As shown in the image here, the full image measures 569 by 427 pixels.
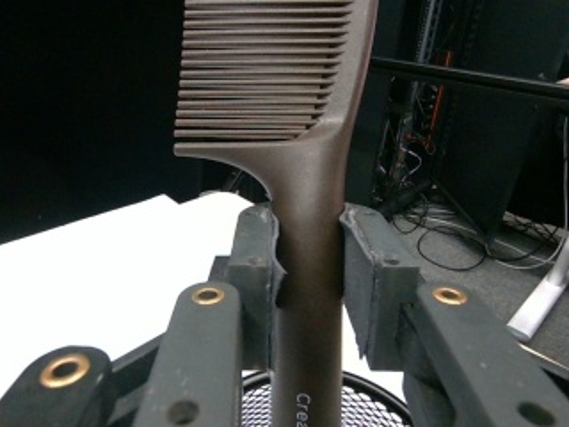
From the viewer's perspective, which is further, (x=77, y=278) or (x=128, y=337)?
(x=77, y=278)

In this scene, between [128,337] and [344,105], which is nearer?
[344,105]

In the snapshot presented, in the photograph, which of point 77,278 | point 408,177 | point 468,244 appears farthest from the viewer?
point 408,177

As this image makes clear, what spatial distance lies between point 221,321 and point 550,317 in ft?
4.956

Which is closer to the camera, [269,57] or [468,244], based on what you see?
[269,57]

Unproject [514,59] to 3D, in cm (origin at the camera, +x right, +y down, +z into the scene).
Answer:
(78.1, -52.2, 132.1)

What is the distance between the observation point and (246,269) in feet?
0.230

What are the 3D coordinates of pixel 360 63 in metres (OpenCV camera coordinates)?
(0.017, -0.033, 0.085)

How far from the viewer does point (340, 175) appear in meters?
0.087

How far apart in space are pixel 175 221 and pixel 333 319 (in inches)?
14.22

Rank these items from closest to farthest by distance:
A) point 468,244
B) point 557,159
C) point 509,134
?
1. point 509,134
2. point 557,159
3. point 468,244

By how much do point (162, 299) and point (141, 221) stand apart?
13.6 centimetres

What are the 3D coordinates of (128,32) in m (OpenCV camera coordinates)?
(-0.285, -0.331, 0.697)

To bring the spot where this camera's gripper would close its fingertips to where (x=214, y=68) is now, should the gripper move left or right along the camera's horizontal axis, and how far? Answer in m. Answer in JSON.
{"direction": "left", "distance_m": 0.022}

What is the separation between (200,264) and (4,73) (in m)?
0.490

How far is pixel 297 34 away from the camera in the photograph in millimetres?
86

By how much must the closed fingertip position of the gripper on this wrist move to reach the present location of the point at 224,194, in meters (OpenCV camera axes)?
(-0.083, -0.030, 0.384)

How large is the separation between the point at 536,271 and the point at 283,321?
1691mm

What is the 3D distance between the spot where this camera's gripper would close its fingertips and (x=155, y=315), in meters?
0.228

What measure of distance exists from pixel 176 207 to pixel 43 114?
0.366 meters

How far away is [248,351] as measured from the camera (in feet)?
0.247

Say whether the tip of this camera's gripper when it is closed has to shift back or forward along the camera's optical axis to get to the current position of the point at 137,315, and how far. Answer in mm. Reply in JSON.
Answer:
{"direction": "forward", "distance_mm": 186}

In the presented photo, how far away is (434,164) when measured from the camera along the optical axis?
183.6 centimetres

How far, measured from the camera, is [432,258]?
4.983ft

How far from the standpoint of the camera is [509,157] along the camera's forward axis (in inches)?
52.31

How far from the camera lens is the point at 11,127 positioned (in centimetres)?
60.7

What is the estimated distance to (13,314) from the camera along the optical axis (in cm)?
29.1
